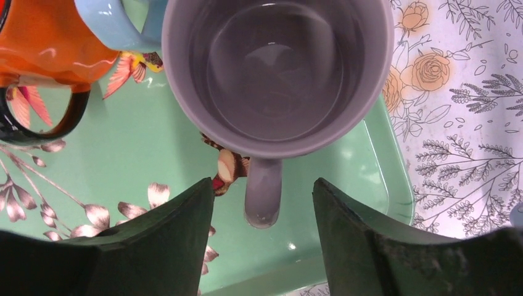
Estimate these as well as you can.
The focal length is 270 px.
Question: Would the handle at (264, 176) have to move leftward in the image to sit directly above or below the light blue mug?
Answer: Yes.

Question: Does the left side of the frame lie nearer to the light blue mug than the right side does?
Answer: Yes.

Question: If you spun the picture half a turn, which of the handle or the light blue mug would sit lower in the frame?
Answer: The light blue mug.

